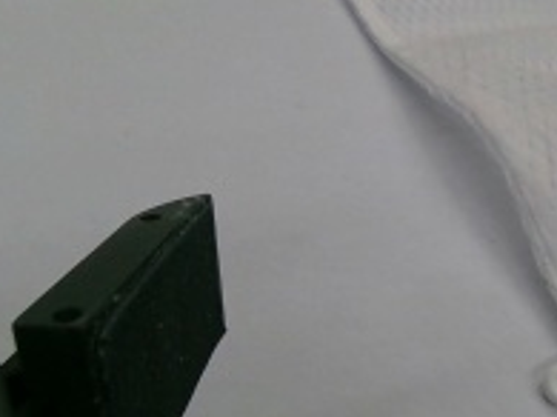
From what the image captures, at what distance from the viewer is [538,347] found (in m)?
0.166

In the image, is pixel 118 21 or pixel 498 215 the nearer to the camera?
pixel 498 215

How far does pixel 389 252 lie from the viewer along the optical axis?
18.6cm

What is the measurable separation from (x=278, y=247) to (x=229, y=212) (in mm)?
19

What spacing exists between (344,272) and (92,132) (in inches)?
3.66

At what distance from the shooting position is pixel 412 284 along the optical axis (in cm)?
17.8

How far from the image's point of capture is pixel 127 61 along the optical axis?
236 millimetres

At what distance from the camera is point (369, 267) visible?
0.597 ft

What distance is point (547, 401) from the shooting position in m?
0.155

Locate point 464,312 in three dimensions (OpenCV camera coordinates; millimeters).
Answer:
(53, 30, 172)

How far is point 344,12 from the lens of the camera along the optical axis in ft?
0.885

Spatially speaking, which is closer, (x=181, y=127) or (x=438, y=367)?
(x=438, y=367)

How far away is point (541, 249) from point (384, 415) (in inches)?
2.77

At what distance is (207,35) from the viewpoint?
25.1 centimetres

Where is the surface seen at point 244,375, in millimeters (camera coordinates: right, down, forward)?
(-8, 42, 158)

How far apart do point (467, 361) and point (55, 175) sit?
0.430ft

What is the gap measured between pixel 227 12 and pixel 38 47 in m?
0.070

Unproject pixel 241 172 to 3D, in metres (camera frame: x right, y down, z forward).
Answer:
(-0.011, -0.011, 0.204)

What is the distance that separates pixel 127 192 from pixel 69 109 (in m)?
0.042

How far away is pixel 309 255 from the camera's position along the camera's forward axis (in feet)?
0.602

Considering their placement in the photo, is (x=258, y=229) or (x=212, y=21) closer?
(x=258, y=229)
